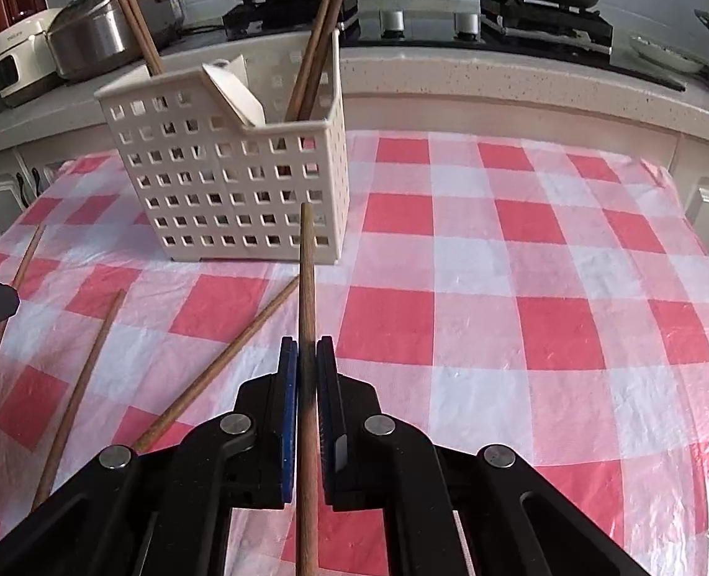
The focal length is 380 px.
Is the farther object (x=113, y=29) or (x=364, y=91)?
(x=113, y=29)

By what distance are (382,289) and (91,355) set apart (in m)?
0.208

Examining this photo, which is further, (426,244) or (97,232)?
(97,232)

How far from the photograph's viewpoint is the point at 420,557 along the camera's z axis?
0.159ft

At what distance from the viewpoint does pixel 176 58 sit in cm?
23.1

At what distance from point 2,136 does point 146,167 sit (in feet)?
2.026

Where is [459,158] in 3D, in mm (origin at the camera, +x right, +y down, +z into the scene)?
(114, -133, 377)

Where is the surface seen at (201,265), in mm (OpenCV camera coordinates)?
(-118, -16, 280)

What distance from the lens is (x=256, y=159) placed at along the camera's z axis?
21.2 centimetres

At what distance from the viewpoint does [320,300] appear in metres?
0.251

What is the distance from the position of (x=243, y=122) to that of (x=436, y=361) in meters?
0.173

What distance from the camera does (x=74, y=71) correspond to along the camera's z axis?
554 millimetres

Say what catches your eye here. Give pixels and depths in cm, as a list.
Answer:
- basket [233, 182]: 22.5 cm
- red-and-white checked cloth [519, 342]: 21.8 cm

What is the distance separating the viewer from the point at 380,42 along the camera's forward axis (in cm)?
40.3

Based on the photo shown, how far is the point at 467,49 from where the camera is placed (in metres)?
0.394

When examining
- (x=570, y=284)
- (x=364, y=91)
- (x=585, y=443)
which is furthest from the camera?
(x=364, y=91)

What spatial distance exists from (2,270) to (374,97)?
0.472 meters

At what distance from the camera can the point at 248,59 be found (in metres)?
0.234
